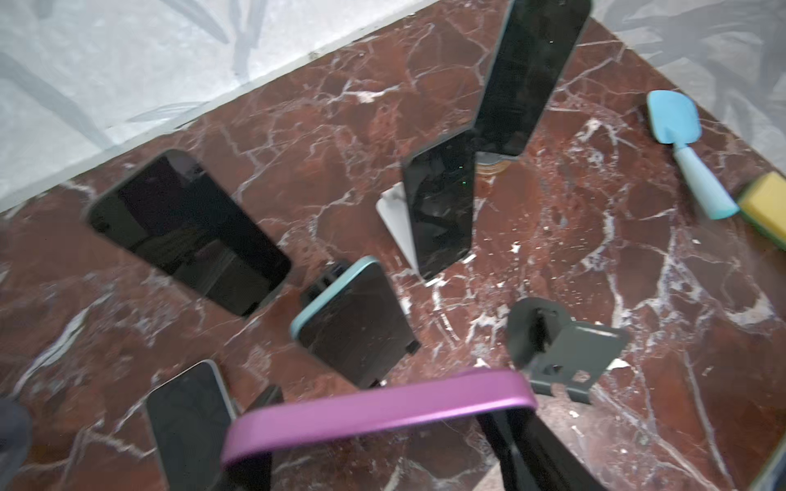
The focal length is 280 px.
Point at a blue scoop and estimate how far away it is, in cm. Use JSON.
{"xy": [675, 123], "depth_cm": 40.7}
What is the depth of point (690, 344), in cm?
31.9
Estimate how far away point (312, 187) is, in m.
0.362
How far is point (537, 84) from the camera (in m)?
0.281
